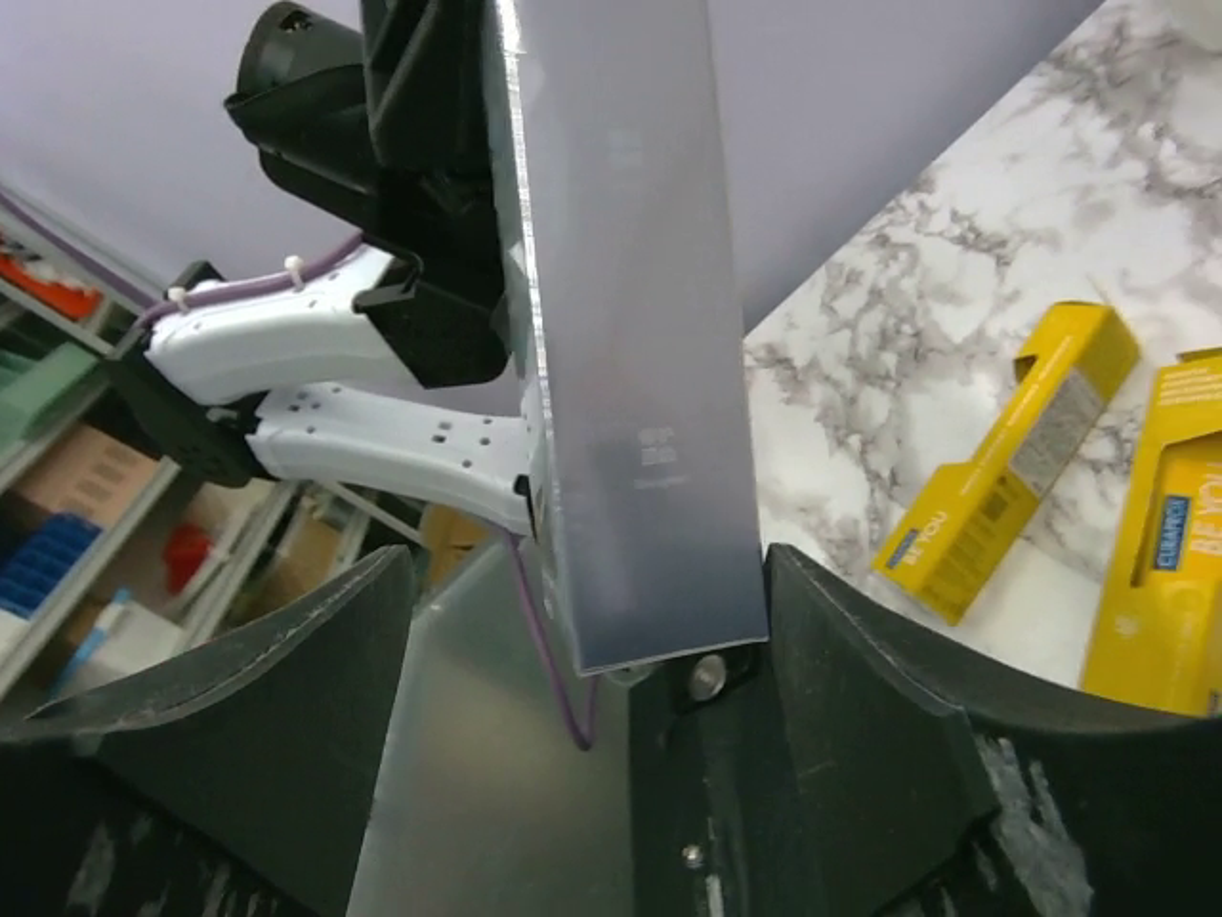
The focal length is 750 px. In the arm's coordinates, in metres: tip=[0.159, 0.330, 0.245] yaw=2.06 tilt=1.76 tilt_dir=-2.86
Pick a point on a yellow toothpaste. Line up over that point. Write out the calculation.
Yellow toothpaste: pixel (978, 505)
Where the gripper would land: below the image
Gap right in the image: about 0.042 m
Gap up in the image: about 0.152 m
Image right, in the arm's axes = (cos(yaw), sin(yaw)) = (cos(2.06), sin(2.06)) = (-0.470, 0.883)
Image up, in the arm's axes = (-sin(yaw), cos(yaw)) = (-0.883, -0.470)
Move = gap right * image right + gap up * image up = 0.042 * (-0.470, 0.883) + 0.152 * (-0.883, -0.470) = (-0.154, -0.034) m
Target = tip + move = (0.159, 0.330) + (-0.154, -0.034) = (0.005, 0.296) m
Distance to move = sqrt((-0.154)^2 + (-0.034)^2) = 0.158 m
Lined up before the move (within 0.02 m)? 0.158 >= 0.02, so no
